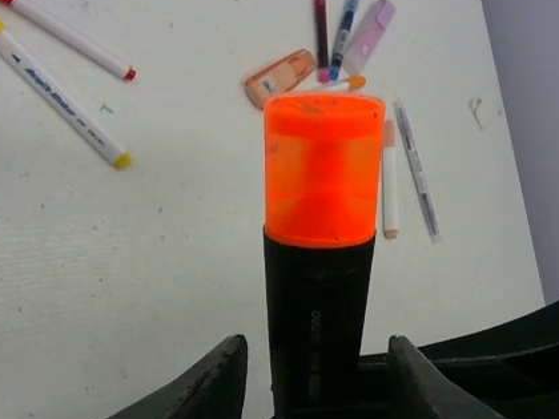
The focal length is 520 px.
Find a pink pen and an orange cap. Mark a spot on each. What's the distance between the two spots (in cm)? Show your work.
Pink pen: pixel (374, 24), depth ≈ 53.2 cm
Orange cap: pixel (324, 136), depth ≈ 10.5 cm
Difference across the image ≈ 22.0 cm
Depth difference = 53.2 − 10.5 = 42.7 cm
Straight-line distance = √(difference across the image² + depth difference²) = √(22.0² + 42.7²) = 48.0 cm
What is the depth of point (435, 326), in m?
0.531
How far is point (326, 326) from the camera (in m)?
0.136
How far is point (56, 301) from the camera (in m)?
0.281
